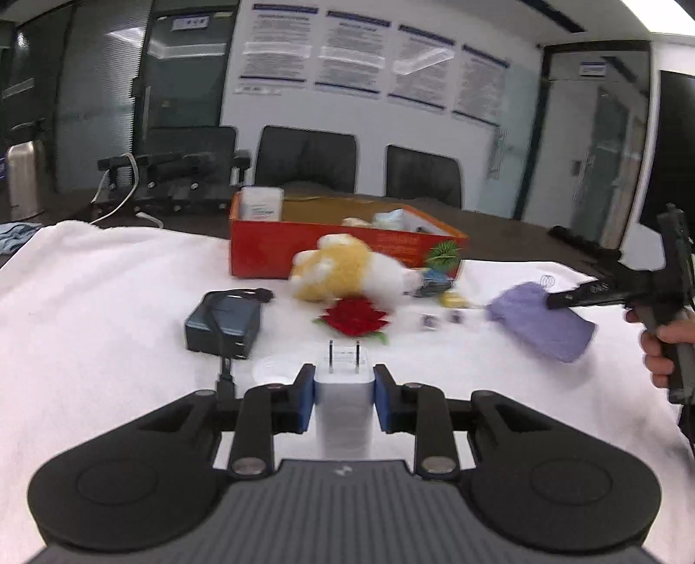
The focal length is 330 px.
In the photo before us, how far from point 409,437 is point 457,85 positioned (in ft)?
10.888

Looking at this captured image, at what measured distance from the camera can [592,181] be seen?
3.188 meters

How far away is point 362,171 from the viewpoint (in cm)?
286.5

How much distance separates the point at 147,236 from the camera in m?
0.427

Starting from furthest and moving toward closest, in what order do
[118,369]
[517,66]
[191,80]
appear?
[517,66]
[191,80]
[118,369]

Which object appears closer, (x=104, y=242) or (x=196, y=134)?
(x=104, y=242)

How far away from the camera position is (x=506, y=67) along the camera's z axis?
8.079ft

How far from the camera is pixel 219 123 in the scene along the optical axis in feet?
8.107

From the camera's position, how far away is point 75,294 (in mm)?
277

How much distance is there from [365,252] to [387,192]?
1444mm

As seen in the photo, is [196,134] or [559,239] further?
[196,134]

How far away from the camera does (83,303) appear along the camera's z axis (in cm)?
26.8

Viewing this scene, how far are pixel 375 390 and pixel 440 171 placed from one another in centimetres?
179.1

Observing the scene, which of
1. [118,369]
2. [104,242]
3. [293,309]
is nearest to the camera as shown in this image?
[118,369]

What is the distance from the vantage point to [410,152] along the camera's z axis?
1.631 meters

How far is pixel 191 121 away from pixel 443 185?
2296 mm

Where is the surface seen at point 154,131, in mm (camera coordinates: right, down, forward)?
(-913, -772, 1215)

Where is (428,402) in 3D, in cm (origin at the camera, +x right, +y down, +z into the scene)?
(2.5, 3.3, 9.3)

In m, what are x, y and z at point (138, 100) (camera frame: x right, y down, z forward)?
(-1.932, -1.786, 2.164)

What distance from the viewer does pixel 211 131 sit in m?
1.299

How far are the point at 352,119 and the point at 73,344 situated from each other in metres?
2.909

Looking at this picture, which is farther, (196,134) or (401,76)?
(401,76)

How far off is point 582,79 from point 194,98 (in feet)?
12.483
